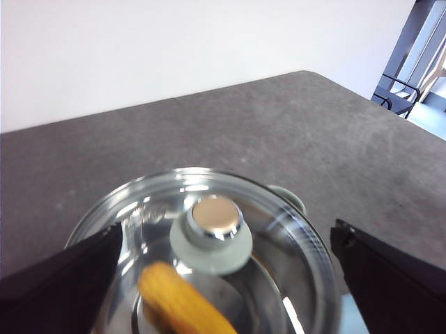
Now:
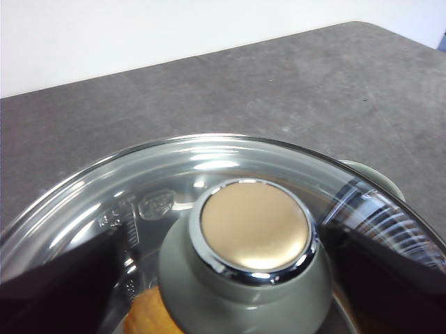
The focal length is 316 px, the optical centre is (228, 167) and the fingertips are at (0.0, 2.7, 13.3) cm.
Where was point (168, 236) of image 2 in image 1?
[173, 225]
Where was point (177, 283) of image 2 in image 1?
[180, 245]
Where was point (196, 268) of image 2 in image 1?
[190, 236]
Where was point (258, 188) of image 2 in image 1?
[218, 200]
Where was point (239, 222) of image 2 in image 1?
[209, 215]
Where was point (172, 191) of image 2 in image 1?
[166, 204]
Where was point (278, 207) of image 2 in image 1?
[227, 208]
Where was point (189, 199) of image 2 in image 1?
[178, 209]
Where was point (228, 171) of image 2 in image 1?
[204, 192]
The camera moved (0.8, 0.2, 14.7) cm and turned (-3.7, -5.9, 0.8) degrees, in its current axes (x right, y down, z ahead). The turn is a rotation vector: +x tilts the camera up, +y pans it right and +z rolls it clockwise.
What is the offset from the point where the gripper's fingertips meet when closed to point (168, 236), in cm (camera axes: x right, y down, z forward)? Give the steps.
Same point in image 1: (173, 225)
Lens distortion: small
Corrected for the turn = (173, 225) rotated by (3.7, 5.9, -0.8) degrees = (207, 204)
Parallax in x = 207 - 168 = 39 px
Pixels from centre = 207 - 228 = -21 px
Depth = (focal length * move right - pixels from centre * move ahead) / parallax = (316 * 0.8 - (-21) * 14.7) / 39 = (252.8 - (-308.7)) / 39 = 561.5 / 39 = 14.4 cm
Right of the camera = (x - centre x) * depth / focal length = (168 - 228) * 14.4 / 316 = -2.7 cm
Down from the camera = (y - centre y) * depth / focal length = (236 - 167) * 14.4 / 316 = 3.1 cm
From the fingertips = (right, down, depth) - fingertips = (-2.7, 3.1, 14.4) - (0.0, 2.7, 13.3) = (-2.7, 0.4, 1.1) cm
Would closing now pinch that exact spot? maybe
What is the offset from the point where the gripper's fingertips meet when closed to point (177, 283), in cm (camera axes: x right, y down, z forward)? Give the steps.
Same point in image 1: (180, 245)
Lens distortion: small
Corrected for the turn = (180, 245) rotated by (3.7, 5.9, -0.8) degrees = (214, 223)
Parallax in y = 223 - 283 = -60 px
Pixels from centre = 223 - 167 = 56 px
Depth = (focal length * move down - pixels from centre * move ahead) / parallax = (316 * 0.2 - 56 * 14.7) / (-60) = (63.2 - 823.2) / (-60) = -760 / (-60) = 12.7 cm
Right of the camera = (x - centre x) * depth / focal length = (177 - 228) * 12.7 / 316 = -2.0 cm
Down from the camera = (y - centre y) * depth / focal length = (283 - 167) * 12.7 / 316 = 4.7 cm
From the fingertips = (right, down, depth) - fingertips = (-2.0, 4.7, 12.7) - (0.0, 2.7, 13.3) = (-2.0, 2.0, -0.6) cm
Would closing now pinch that exact spot? maybe
